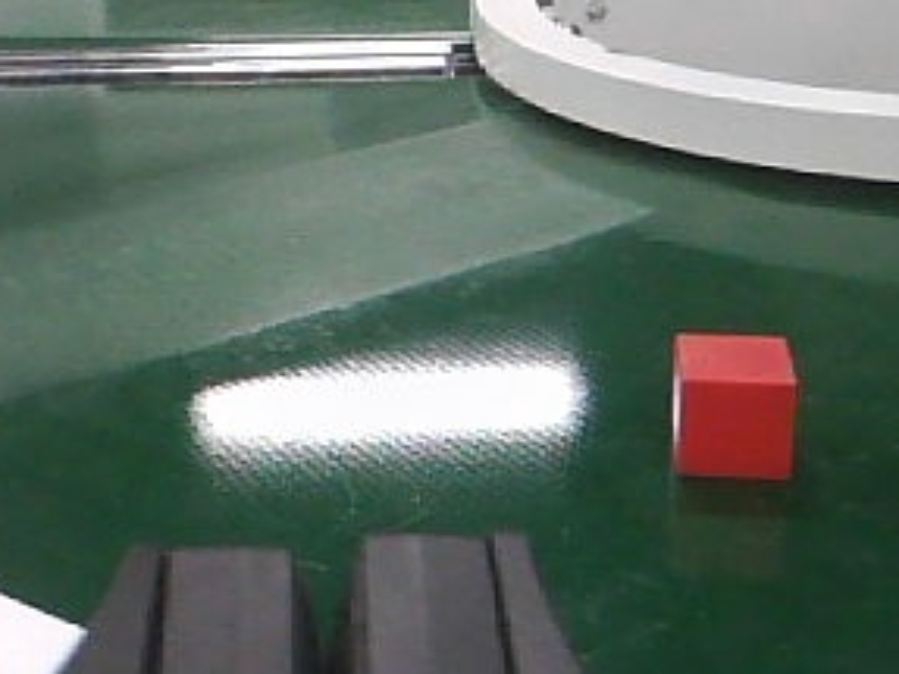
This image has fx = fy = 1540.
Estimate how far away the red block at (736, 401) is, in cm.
51.0
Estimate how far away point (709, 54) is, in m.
1.284
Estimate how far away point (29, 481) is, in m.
0.519
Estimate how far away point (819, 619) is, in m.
0.424
